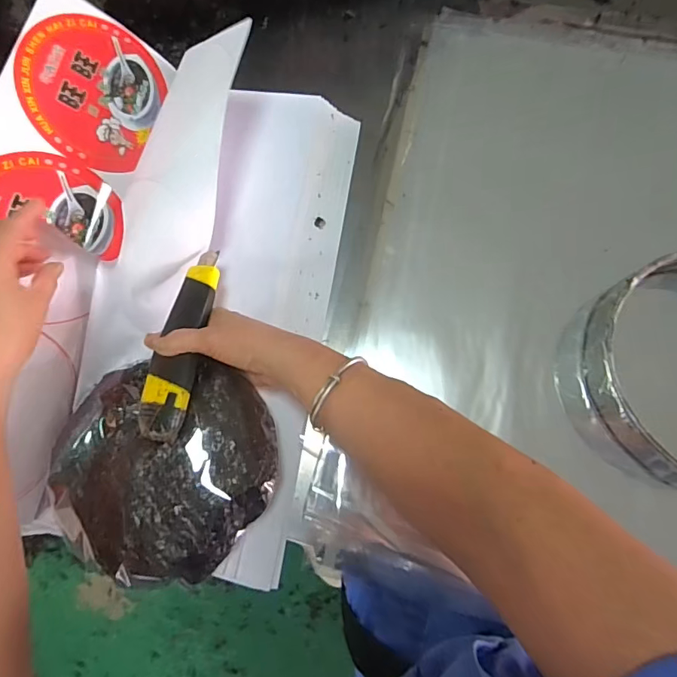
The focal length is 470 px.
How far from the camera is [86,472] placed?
0.35 metres

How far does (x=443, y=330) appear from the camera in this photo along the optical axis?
42.8 centimetres

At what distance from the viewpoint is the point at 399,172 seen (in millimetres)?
465

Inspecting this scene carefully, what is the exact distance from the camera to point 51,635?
94.9cm

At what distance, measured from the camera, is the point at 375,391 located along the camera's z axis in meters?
0.30

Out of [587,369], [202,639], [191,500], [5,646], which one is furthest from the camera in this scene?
[202,639]

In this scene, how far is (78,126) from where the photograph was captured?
0.38 m

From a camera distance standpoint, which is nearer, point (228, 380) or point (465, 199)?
point (228, 380)

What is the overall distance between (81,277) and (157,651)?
0.85m

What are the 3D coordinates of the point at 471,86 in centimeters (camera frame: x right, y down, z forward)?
(14.6, -28.0, 50.2)

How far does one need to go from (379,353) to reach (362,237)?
0.378 feet

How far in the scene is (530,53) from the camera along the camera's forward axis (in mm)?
508

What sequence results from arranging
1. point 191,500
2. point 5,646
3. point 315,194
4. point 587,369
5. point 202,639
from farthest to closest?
point 202,639 → point 315,194 → point 587,369 → point 191,500 → point 5,646

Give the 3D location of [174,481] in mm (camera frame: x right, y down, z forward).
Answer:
(-120, 101, 347)

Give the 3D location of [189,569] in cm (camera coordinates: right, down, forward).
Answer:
(-10.4, 15.6, 34.0)

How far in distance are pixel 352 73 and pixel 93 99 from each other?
0.37m

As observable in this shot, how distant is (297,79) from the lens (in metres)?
0.61

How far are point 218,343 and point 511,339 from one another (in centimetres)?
25.3

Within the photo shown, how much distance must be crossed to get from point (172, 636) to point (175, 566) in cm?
76.4

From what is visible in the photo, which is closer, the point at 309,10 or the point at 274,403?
the point at 274,403

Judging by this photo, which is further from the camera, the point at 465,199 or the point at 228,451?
the point at 465,199

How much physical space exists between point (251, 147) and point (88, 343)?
24.3 centimetres

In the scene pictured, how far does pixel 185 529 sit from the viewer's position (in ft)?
1.12
